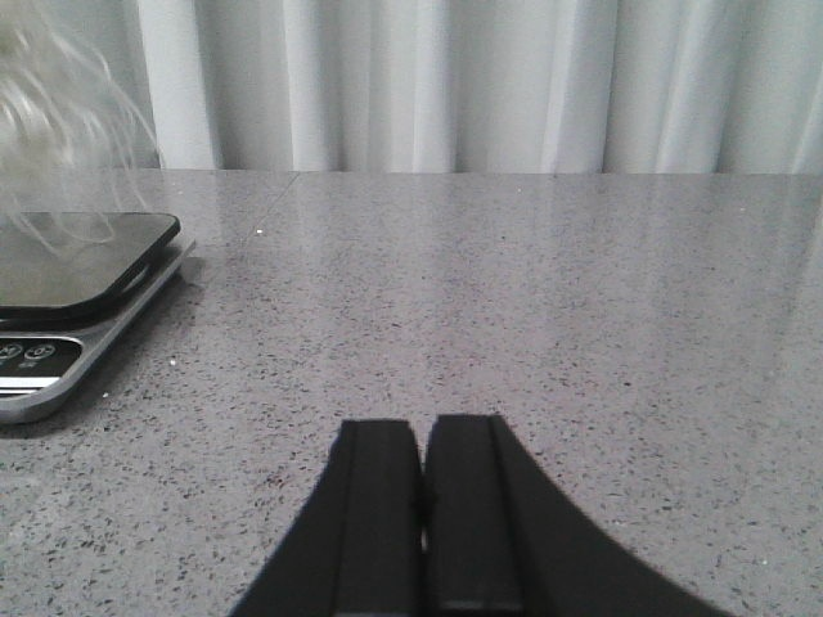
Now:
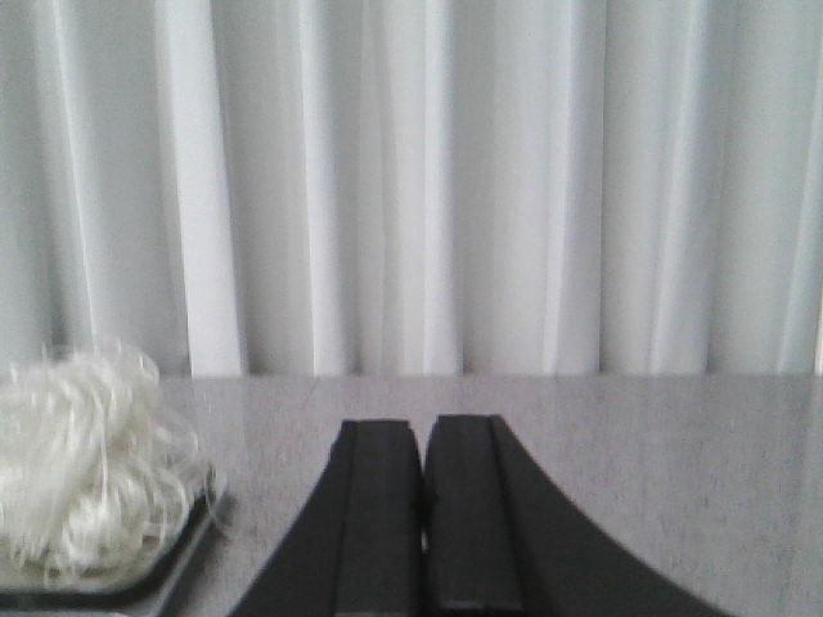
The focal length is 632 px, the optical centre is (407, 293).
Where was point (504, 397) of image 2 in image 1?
[499, 190]
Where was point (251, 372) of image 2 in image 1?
[225, 166]
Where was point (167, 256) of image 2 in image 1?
[125, 31]
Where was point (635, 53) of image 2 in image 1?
out of view
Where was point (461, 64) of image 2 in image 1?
out of view
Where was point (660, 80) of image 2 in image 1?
out of view
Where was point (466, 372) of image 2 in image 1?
[458, 170]
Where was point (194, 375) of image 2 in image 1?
[164, 166]
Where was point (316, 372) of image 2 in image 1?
[296, 167]
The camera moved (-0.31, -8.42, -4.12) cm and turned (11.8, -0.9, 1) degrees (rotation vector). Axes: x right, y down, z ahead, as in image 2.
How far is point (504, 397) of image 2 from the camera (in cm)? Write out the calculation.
In image 1: (499, 190)
Lens distortion: small
With the camera's turn undone = (499, 190) rotated by (-11.8, 0.9, -1) degrees = (507, 319)
Parallax in y = 319 - 397 = -78 px
Pixels from centre = 319 - 293 = 26 px
Depth = (focal length · move down - pixels from centre · move ahead) / parallax = (632 · (-8.42) - 26 · (-4.12)) / (-78) = (-5321.44 - (-107.12)) / (-78) = -5214.32 / (-78) = 66.9 cm
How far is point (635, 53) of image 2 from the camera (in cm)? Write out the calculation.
In image 1: out of view, so can't triangulate
Depth ≈ 68.6 cm
